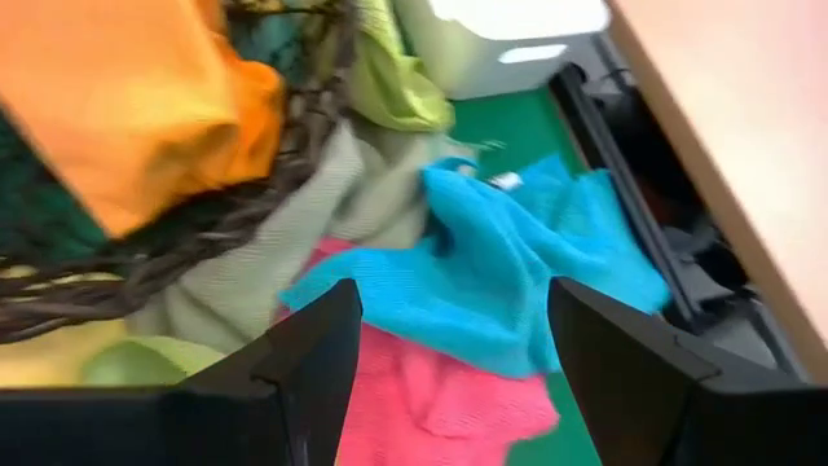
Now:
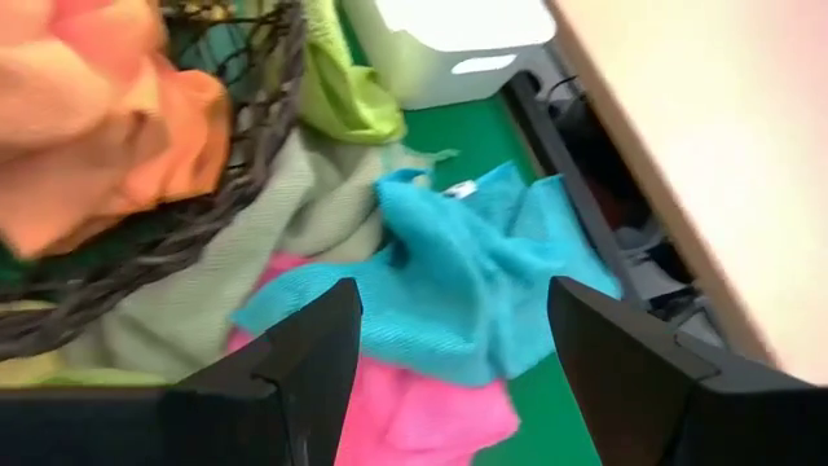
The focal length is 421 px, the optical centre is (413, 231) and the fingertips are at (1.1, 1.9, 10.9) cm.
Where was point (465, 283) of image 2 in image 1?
[508, 274]
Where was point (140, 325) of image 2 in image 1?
[198, 299]
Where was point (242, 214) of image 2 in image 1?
[293, 197]
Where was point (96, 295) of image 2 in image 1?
[160, 269]
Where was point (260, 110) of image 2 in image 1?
[311, 97]
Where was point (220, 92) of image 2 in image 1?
[278, 82]
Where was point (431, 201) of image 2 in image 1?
[475, 190]
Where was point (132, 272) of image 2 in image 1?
[193, 247]
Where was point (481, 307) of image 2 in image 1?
[525, 298]
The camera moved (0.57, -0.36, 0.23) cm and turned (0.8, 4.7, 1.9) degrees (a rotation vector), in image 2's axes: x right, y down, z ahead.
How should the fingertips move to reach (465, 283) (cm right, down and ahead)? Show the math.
Match in image 1: (508, 274)
Lens distortion: small
With the camera's turn undone = (508, 274) rotated by (-0.8, -4.7, -1.9) degrees = (474, 277)
Disparity in x = 474 - 465 = 9 px, too small to triangulate
Depth by eye ≈ 24.0 cm
Right of the camera = (x - centre x) · depth / focal length = (465 - 413) · 24.0 / 421 = 3.0 cm
Down from the camera = (y - centre y) · depth / focal length = (283 - 231) · 24.0 / 421 = 3.0 cm
From the fingertips = (right, down, depth) - fingertips = (3.0, 3.0, 24.0) - (1.1, 1.9, 10.9) = (1.9, 1.1, 13.1) cm
If I closed now, would that point be between the fingertips? no
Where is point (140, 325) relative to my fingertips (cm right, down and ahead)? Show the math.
Match in image 1: (198, 299)
Lens distortion: small, but there's too little parallax to triangulate reliably
Depth by eye ≈ 19.5 cm
Right of the camera ≈ -12.8 cm
Down from the camera ≈ 4.4 cm
From the fingertips = (right, down, depth) - fingertips = (-12.8, 4.4, 19.5) - (1.1, 1.9, 10.9) = (-13.9, 2.5, 8.6) cm
If I closed now, would that point be between the fingertips? no
